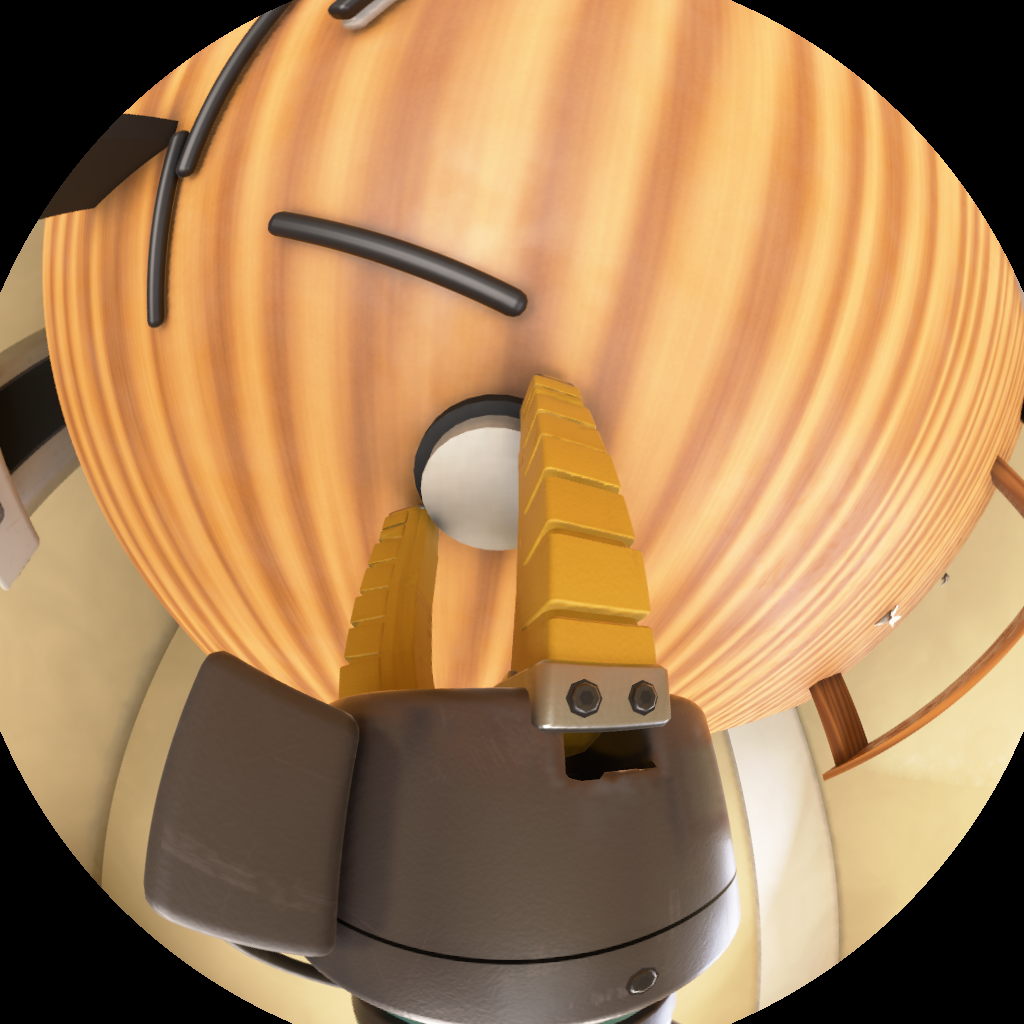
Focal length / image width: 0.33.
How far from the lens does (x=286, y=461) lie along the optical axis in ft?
0.471

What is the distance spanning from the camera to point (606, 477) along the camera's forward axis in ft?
0.216

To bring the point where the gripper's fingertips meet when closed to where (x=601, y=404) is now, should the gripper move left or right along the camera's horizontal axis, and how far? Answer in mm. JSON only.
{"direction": "right", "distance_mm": 37}

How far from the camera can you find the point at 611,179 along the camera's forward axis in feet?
0.238

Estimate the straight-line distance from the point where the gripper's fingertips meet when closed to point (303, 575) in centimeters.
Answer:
16.1

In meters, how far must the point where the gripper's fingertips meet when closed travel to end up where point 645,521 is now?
0.077

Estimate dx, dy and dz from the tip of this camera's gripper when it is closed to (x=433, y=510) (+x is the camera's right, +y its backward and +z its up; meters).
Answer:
(-0.032, 0.005, -0.003)

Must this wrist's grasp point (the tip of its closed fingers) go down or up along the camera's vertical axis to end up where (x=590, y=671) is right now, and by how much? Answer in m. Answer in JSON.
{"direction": "down", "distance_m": 0.023}

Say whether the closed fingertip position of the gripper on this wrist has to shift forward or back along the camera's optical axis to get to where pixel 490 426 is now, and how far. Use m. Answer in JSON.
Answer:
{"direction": "back", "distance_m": 0.025}

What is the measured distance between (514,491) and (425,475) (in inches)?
1.38

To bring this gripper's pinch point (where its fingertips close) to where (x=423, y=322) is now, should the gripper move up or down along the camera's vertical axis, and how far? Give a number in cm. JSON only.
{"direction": "up", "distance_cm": 6.7}

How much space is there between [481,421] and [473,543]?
55mm

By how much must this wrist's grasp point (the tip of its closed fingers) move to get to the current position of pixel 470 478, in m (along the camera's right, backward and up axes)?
(-0.015, 0.019, 0.009)

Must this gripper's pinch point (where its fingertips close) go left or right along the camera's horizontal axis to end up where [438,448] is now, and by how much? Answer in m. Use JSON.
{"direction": "left", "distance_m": 0.026}

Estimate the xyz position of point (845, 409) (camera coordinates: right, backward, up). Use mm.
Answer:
(192, -118, 59)

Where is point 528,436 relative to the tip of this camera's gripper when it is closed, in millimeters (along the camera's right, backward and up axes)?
(5, 53, 17)

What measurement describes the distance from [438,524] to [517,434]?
53 mm

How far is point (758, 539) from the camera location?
17.9 centimetres

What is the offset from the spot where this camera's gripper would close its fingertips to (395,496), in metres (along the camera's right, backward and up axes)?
(-0.056, -0.017, 0.004)

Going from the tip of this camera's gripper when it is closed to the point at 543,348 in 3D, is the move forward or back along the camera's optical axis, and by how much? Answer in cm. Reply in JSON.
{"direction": "back", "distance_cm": 2.5}
